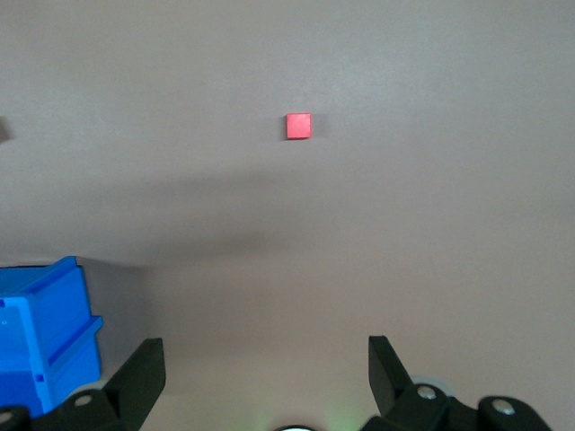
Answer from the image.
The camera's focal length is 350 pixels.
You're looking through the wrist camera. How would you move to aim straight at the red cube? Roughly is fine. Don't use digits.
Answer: twenty-nine millimetres right and one hundred fifty-one millimetres up
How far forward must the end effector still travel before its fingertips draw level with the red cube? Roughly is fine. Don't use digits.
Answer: three hundred sixty-four millimetres
